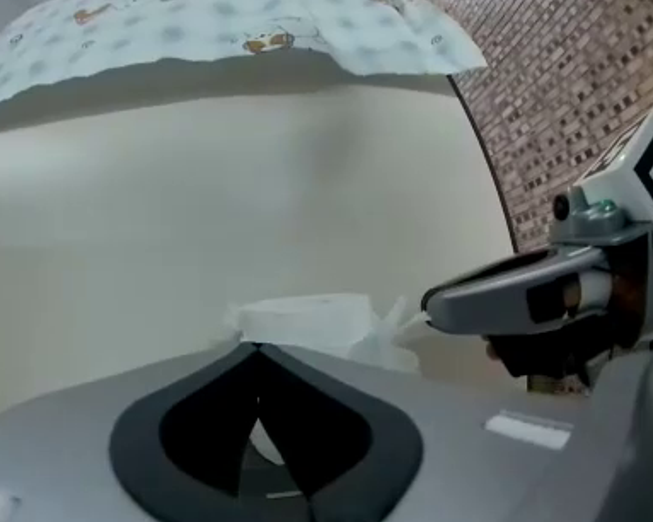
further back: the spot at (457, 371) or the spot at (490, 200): The spot at (490, 200).
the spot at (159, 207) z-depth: 22 cm.
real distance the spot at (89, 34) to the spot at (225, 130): 33 cm.
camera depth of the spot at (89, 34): 19 cm.
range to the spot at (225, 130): 25 cm.
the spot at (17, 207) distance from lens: 17 cm.
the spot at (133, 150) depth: 22 cm.
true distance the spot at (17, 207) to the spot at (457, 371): 56 cm.
